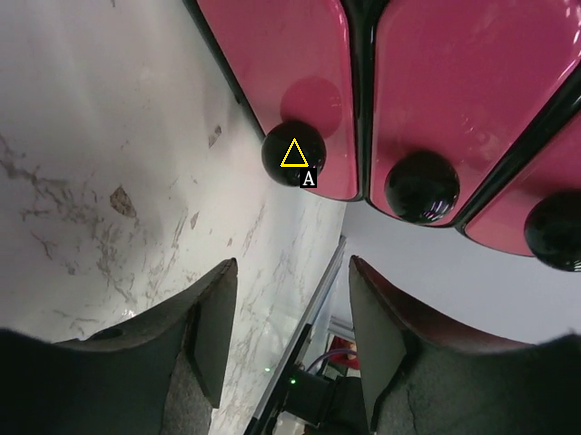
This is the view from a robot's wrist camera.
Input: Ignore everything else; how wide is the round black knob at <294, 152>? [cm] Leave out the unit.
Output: 3.0
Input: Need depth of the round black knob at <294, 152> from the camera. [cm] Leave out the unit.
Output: 15.7
